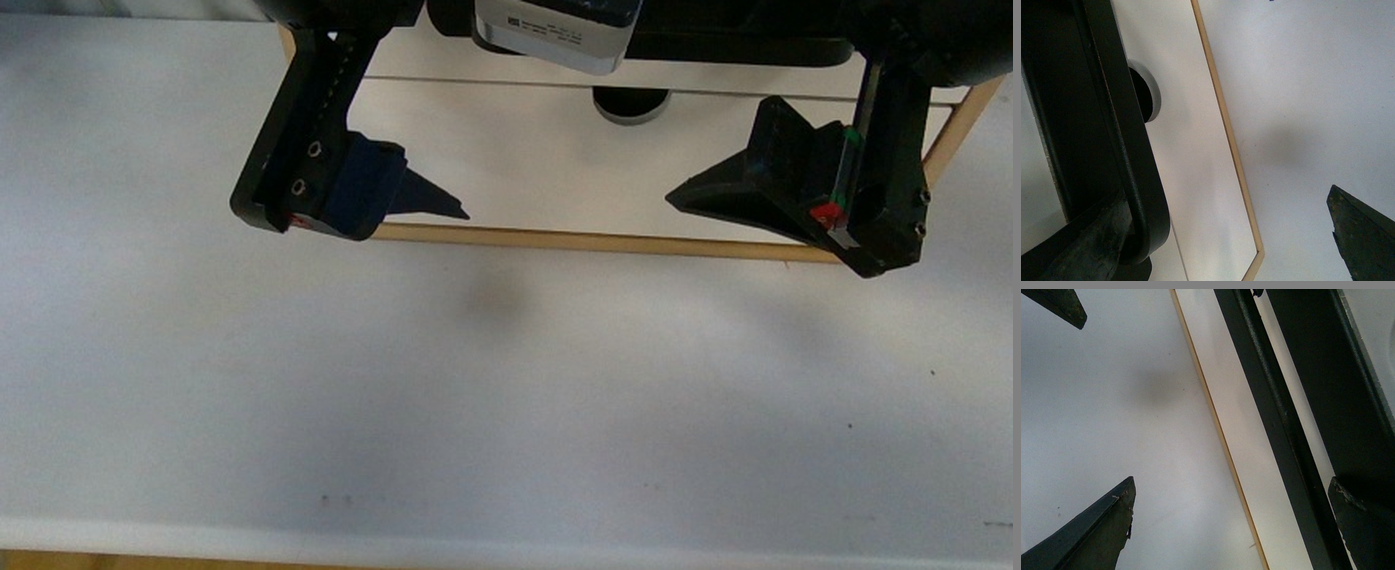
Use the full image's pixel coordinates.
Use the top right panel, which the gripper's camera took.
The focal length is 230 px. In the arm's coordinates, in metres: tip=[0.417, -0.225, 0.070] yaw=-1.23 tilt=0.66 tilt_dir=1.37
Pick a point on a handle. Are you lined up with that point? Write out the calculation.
Handle: pixel (1123, 129)
Where the gripper would land if it went straight down: (1299, 141)
Offset right in the image ~ -0.029 m
Offset up in the image ~ 0.025 m
Image right, in the arm's axes = (cos(yaw), sin(yaw)) = (cos(-1.23), sin(-1.23)) = (0.334, -0.942)
Image up, in the arm's axes = (-sin(yaw), cos(yaw)) = (0.942, 0.334)
Move = offset right * image right + offset up * image up = -0.029 * (0.334, -0.942) + 0.025 * (0.942, 0.334) = (0.014, 0.036) m
Goal = tip + move = (0.417, -0.225) + (0.014, 0.036) = (0.431, -0.189) m
Distance to move = sqrt(0.014**2 + 0.036**2) = 0.039 m
Lined up (within 0.02 m)? 0.039 >= 0.02, so no
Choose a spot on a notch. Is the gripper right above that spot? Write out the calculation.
Notch: pixel (1151, 93)
Where the gripper would land if it went straight down: (1299, 141)
Offset right in the image ~ -0.076 m
Offset up in the image ~ 0.039 m
Image right, in the arm's axes = (cos(yaw), sin(yaw)) = (cos(-1.23), sin(-1.23)) = (0.334, -0.942)
Image up, in the arm's axes = (-sin(yaw), cos(yaw)) = (0.942, 0.334)
Move = offset right * image right + offset up * image up = -0.076 * (0.334, -0.942) + 0.039 * (0.942, 0.334) = (0.011, 0.085) m
Goal = tip + move = (0.417, -0.225) + (0.011, 0.085) = (0.428, -0.140) m
Distance to move = sqrt(0.011**2 + 0.085**2) = 0.086 m
Lined up (within 0.02 m)? 0.086 >= 0.02, so no
